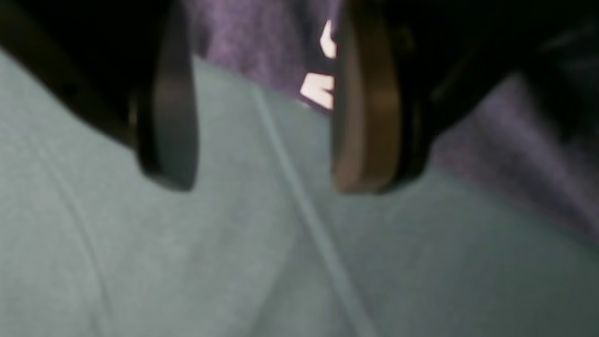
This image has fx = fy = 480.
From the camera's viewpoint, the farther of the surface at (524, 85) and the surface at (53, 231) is the surface at (53, 231).
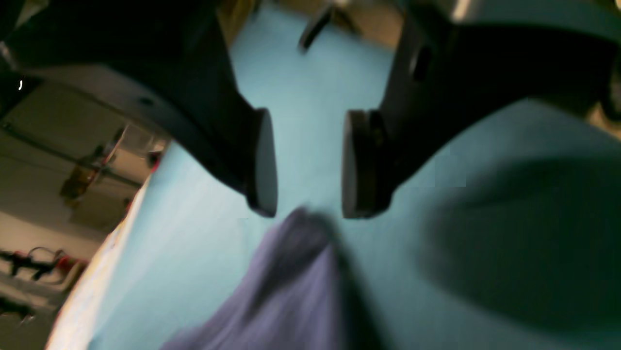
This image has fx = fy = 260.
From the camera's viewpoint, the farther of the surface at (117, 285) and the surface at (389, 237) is the surface at (117, 285).
